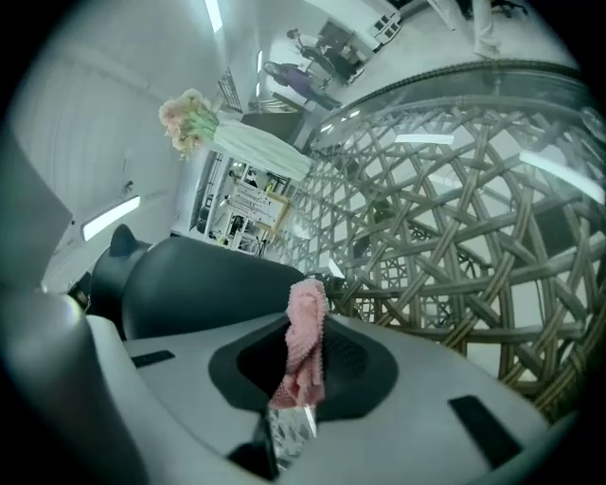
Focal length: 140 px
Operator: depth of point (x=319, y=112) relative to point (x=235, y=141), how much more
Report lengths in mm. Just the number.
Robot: 2506
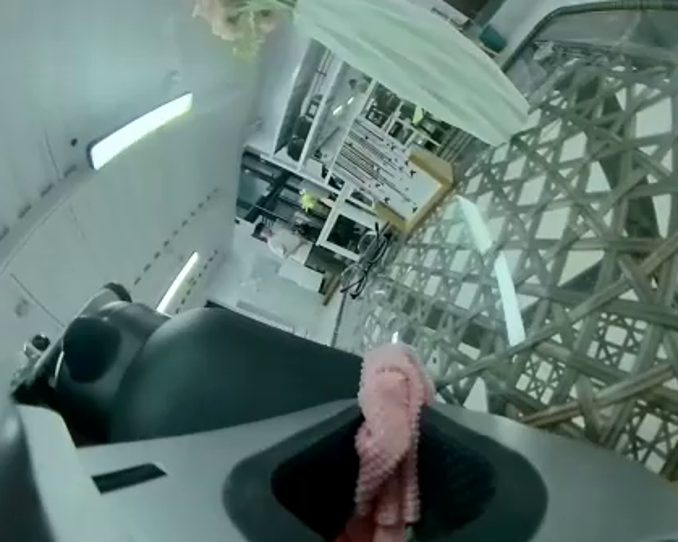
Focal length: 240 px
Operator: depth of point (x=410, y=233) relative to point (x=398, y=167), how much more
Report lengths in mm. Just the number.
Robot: 62
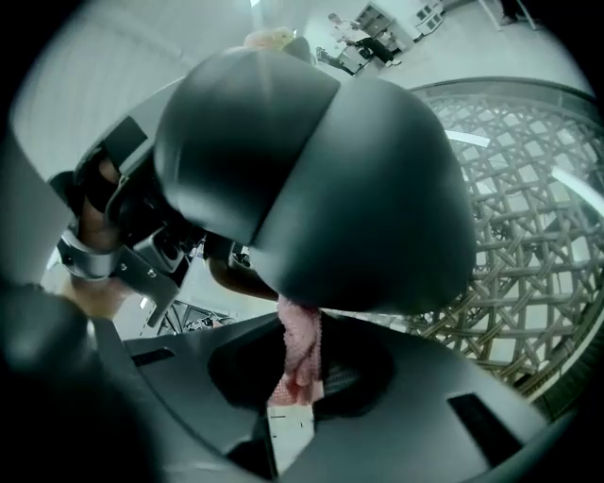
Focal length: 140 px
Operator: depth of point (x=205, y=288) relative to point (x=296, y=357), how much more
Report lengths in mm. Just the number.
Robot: 3977
